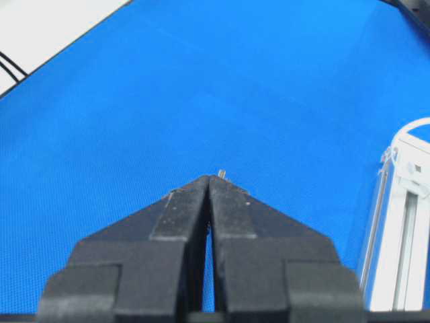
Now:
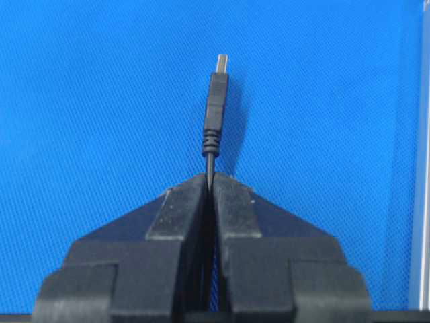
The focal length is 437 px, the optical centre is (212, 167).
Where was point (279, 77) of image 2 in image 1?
[276, 202]
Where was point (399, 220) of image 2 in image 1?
hidden
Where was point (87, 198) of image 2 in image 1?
hidden
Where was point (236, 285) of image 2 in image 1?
on the gripper
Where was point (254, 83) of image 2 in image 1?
hidden
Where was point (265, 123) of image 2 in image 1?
hidden
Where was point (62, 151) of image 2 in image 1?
hidden
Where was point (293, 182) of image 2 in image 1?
hidden
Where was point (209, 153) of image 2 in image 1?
hidden
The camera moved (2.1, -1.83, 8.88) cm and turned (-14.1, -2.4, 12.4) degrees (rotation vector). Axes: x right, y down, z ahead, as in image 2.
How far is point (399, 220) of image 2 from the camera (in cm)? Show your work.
Same point in image 1: hidden, so can't triangulate
Depth ≈ 16.1 cm
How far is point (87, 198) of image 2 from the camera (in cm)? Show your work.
Same point in image 1: hidden, so can't triangulate
Depth ≈ 16.2 cm
